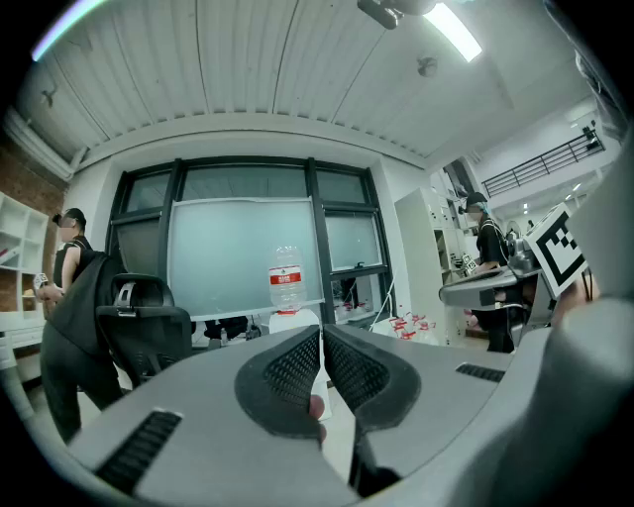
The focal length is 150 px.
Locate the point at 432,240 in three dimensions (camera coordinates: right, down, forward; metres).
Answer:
(1.138, -0.121, 1.255)

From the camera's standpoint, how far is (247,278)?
4.475ft

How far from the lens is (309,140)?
57.20 inches

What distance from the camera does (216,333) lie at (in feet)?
4.461

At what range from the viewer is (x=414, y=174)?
2.018 meters

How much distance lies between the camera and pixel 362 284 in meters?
2.168

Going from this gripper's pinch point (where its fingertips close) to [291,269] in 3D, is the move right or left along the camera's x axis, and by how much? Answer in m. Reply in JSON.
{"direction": "left", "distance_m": 0.158}

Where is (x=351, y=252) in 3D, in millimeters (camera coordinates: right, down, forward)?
(410, -4, 1758)

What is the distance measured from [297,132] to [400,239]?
1698 mm

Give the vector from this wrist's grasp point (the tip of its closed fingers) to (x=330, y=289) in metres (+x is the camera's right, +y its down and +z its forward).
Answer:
(0.133, 0.338, 1.418)

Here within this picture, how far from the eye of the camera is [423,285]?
137.1 centimetres

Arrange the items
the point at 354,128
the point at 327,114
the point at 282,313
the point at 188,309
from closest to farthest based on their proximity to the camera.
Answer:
the point at 282,313, the point at 188,309, the point at 327,114, the point at 354,128

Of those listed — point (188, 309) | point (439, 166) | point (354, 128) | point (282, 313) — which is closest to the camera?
point (282, 313)

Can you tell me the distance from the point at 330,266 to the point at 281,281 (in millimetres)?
792

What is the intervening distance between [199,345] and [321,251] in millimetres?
1677

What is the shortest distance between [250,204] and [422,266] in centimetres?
194.5

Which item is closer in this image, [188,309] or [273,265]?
[273,265]

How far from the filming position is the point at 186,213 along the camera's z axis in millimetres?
1233

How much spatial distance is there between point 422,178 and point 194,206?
10.808 feet

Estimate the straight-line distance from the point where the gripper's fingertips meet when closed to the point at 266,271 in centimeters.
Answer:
142.6

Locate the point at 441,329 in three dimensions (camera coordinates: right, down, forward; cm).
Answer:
(123.0, 76.3, 112.5)

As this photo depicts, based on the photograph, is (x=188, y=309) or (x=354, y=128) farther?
(x=354, y=128)

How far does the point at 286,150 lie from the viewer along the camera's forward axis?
1520mm

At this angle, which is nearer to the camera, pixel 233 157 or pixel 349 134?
pixel 233 157

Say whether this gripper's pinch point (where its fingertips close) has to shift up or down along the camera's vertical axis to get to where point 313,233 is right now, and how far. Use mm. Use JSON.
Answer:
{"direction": "up", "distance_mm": 269}

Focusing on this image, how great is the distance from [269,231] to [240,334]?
130.3 centimetres

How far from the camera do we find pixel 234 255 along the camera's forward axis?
1348 millimetres
